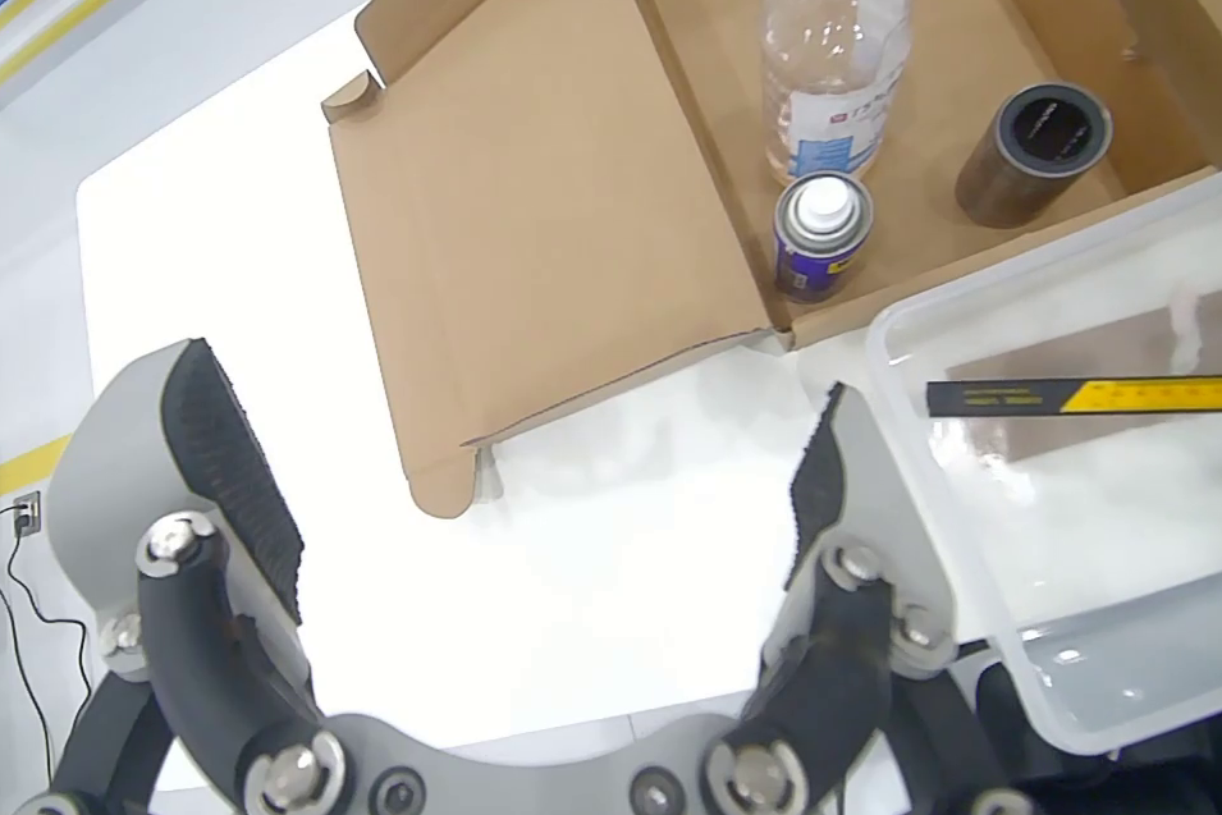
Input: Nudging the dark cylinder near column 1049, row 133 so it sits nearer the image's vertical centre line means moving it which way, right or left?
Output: Left.
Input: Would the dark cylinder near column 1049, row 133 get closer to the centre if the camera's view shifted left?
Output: No.
